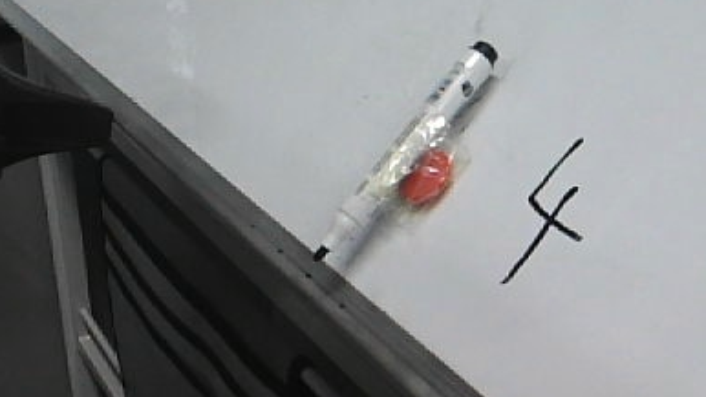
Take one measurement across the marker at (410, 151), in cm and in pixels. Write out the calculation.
Physical span ~ 12.5 cm
Opposite edges: (331, 253), (492, 49)
Span in the image = sqrt((492 - 331)**2 + (253 - 49)**2) = 260 px
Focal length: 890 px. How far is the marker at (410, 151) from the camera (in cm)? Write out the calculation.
Depth = focal length * physical span / span in the image = 890 * 12.5 / 260 = 42.8 cm
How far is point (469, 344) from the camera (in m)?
0.367
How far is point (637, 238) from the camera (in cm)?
34.7
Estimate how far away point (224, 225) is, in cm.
50.0
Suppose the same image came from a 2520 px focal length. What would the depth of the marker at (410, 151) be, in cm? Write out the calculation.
Depth = focal length * physical span / span in the image = 2520 * 12.5 / 260 = 121.2 cm
